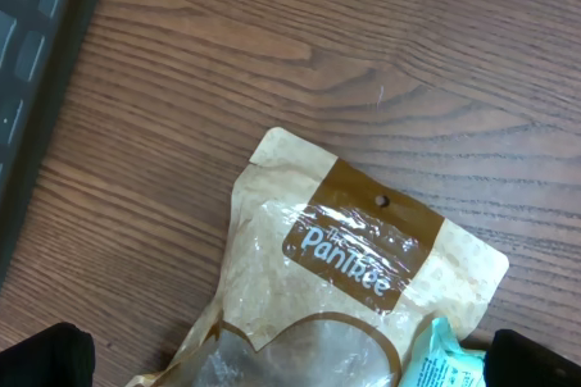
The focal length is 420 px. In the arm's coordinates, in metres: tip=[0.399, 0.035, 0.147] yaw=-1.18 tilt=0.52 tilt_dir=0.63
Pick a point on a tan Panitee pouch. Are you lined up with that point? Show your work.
Tan Panitee pouch: pixel (350, 264)
Where the gripper would land: (314, 274)
Offset right in the picture ≈ 0.019 m
Offset up in the picture ≈ 0.005 m
Picture right, in the arm's axes = (cos(yaw), sin(yaw)) = (cos(-1.18), sin(-1.18)) = (0.381, -0.925)
Picture up, in the arm's axes = (-sin(yaw), cos(yaw)) = (0.925, 0.381)
Move = offset right × picture right + offset up × picture up = 0.019 × (0.381, -0.925) + 0.005 × (0.925, 0.381) = (0.012, -0.016) m
New position = tip + move = (0.399, 0.035) + (0.012, -0.016) = (0.411, 0.019) m
Distance to move = √(0.012² + (-0.016)²) = 0.02000 m
Lined up (within 0.02 m)? 0.02000 ≥ 0.02, so no
